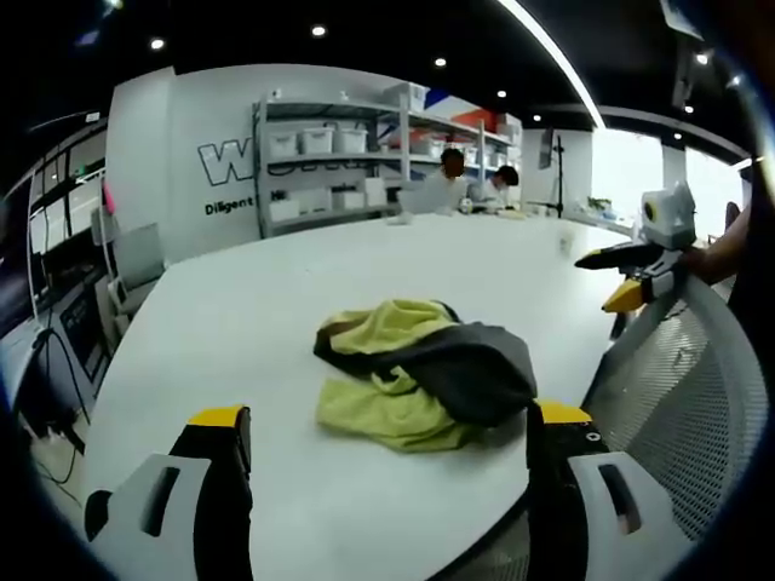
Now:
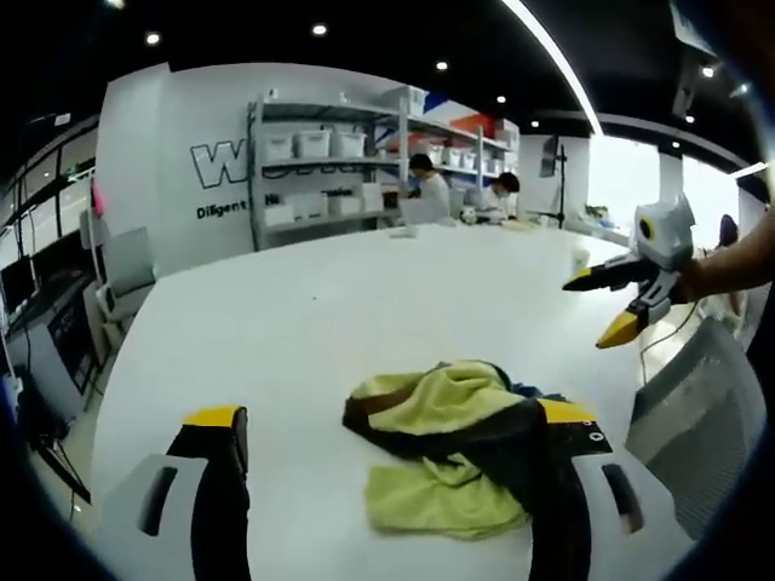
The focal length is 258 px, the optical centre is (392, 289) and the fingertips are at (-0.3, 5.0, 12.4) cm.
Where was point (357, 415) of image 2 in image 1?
[324, 344]
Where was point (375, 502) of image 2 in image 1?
[323, 405]
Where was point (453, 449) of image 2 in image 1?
[394, 364]
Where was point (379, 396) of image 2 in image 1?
[340, 323]
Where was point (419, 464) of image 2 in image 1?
[368, 380]
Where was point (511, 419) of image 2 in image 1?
[446, 338]
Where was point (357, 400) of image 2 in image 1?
[324, 329]
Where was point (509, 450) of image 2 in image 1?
[439, 361]
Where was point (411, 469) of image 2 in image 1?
[360, 383]
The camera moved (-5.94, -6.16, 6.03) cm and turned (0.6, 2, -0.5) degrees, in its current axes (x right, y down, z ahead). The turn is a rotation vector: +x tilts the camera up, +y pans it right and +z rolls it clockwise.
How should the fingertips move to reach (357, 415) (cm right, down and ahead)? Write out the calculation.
In image 1: (324, 344)
Lens distortion: too large to triangulate
Depth ≈ 23.6 cm
Right of the camera ≈ -3.5 cm
Down from the camera ≈ 12.7 cm
Offset = (right, down, depth) - fingertips = (-3.5, 12.7, 23.6) - (-0.3, 5.0, 12.4) = (-3.2, 7.7, 11.2) cm
Between the fingers? no
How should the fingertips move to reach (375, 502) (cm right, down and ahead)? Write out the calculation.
In image 1: (323, 405)
Lens distortion: too large to triangulate
Depth ≈ 15.8 cm
Right of the camera ≈ -1.3 cm
Down from the camera ≈ 17.6 cm
Offset = (right, down, depth) - fingertips = (-1.3, 17.6, 15.8) - (-0.3, 5.0, 12.4) = (-1.0, 12.6, 3.4) cm
Between the fingers? no
